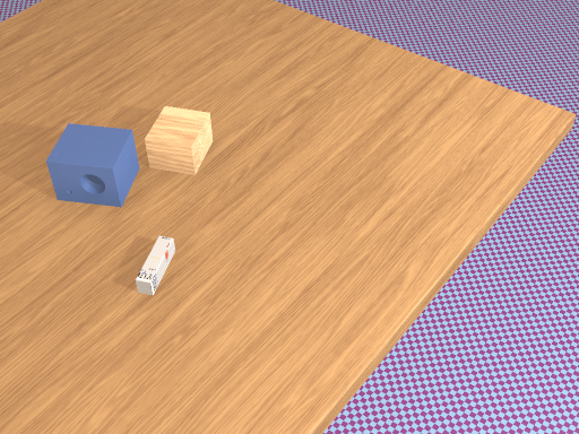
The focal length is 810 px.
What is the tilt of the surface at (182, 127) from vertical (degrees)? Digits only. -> 90
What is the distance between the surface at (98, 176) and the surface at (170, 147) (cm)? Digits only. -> 10.4
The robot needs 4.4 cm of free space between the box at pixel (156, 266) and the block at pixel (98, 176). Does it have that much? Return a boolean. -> true
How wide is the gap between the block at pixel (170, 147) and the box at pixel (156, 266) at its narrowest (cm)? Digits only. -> 13.7
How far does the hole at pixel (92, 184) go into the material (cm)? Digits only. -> 1.8
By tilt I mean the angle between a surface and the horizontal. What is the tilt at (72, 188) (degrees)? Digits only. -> 88
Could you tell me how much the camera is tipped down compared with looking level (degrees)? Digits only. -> 44
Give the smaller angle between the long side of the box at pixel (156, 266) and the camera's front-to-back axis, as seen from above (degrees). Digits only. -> 16
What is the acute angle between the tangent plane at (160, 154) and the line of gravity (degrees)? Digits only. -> 0
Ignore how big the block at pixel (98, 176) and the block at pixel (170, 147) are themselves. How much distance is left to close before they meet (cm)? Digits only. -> 1.3
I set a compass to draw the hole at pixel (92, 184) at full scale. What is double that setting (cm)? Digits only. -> 3.3
